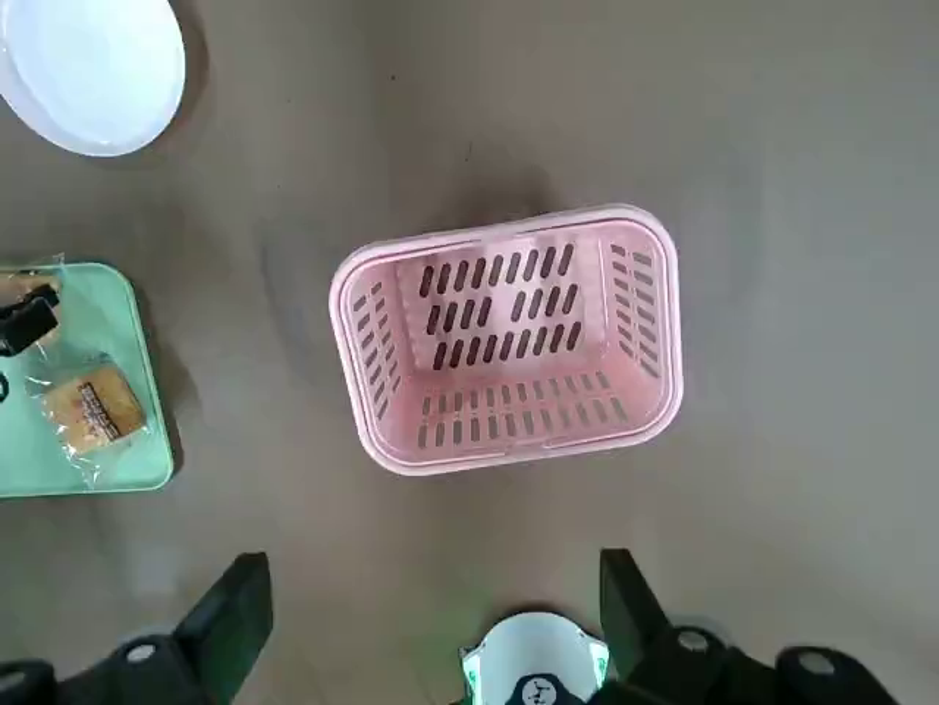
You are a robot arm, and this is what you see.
Question: how wide would u say the pink basket is
A. 0.277 m B. 0.193 m
Answer: B

Question: how long is the pink basket actually, not in the image
A. 0.273 m B. 0.145 m C. 0.514 m
Answer: A

